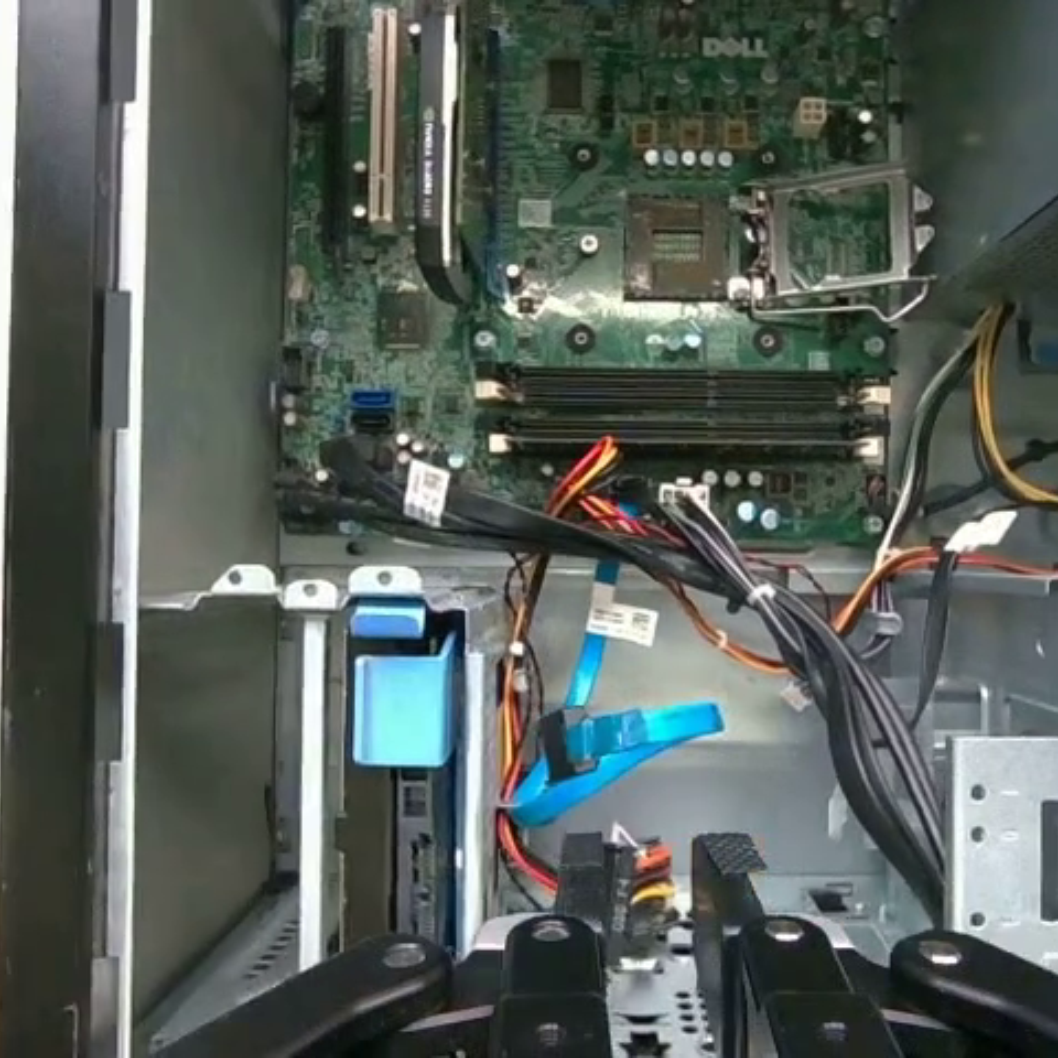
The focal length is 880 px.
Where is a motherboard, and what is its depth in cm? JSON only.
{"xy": [585, 219], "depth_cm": 35.3}
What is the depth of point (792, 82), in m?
0.35
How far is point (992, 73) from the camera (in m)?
0.28
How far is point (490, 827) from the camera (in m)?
0.25
